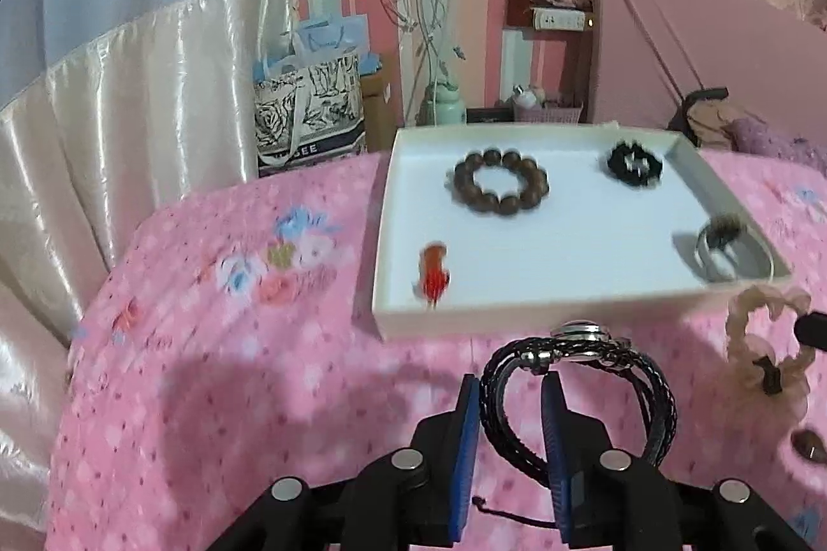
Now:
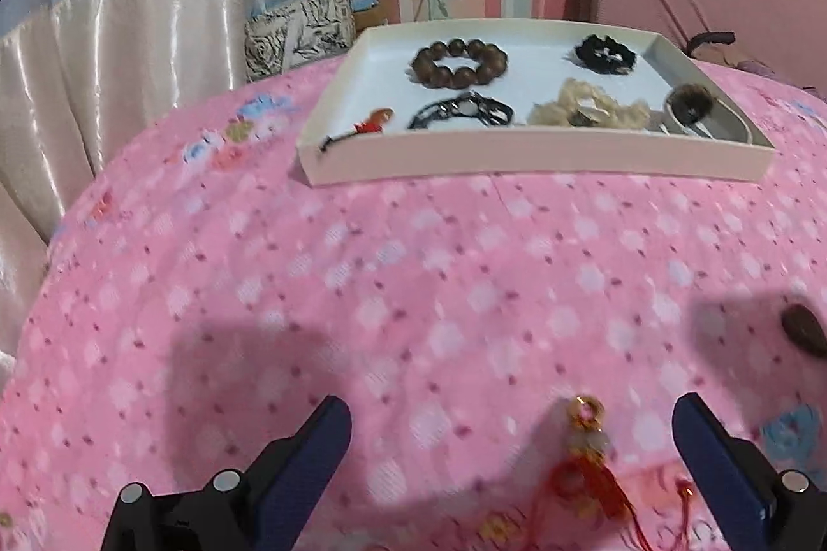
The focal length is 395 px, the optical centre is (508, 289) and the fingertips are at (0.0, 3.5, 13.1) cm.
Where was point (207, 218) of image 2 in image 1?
[276, 370]
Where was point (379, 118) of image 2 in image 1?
[436, 257]
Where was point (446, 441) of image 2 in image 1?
out of view
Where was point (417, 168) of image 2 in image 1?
[490, 326]
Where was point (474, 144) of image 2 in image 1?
[546, 311]
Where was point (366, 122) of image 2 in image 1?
[429, 268]
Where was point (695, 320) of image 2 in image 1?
[732, 455]
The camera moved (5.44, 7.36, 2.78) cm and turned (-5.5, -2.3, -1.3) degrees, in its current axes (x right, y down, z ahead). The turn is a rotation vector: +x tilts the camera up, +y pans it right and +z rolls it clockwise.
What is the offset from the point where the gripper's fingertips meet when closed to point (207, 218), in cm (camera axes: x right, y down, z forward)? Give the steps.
In image 1: (276, 370)
Lens distortion: too large to triangulate
Depth by eye ≈ 20.2 cm
Right of the camera ≈ -19.9 cm
Down from the camera ≈ -4.7 cm
From the fingertips = (right, down, depth) − fingertips = (-19.9, -4.7, 20.2) − (0.0, 3.5, 13.1) = (-19.9, -8.2, 7.1) cm
Would the fingertips close on that exact spot? no
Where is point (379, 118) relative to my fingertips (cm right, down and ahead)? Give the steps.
In image 1: (436, 257)
Lens distortion: too large to triangulate
Depth by eye ≈ 26.2 cm
Right of the camera ≈ -9.6 cm
Down from the camera ≈ -12.7 cm
From the fingertips = (right, down, depth) − fingertips = (-9.6, -12.7, 26.2) − (0.0, 3.5, 13.1) = (-9.6, -16.2, 13.1) cm
Would the fingertips close on that exact spot? no
